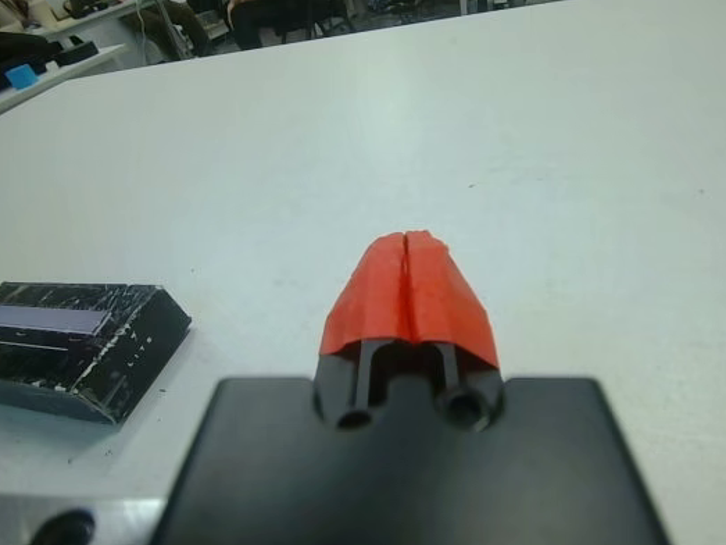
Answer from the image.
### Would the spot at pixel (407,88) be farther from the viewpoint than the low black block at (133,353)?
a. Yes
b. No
a

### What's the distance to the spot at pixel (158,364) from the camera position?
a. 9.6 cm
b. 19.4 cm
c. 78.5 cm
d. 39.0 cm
b

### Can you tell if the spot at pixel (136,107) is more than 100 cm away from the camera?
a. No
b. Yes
a

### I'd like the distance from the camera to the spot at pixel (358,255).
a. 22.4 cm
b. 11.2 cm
a

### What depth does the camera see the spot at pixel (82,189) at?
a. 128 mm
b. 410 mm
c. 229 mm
b

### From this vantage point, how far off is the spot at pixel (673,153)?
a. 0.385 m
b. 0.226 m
b

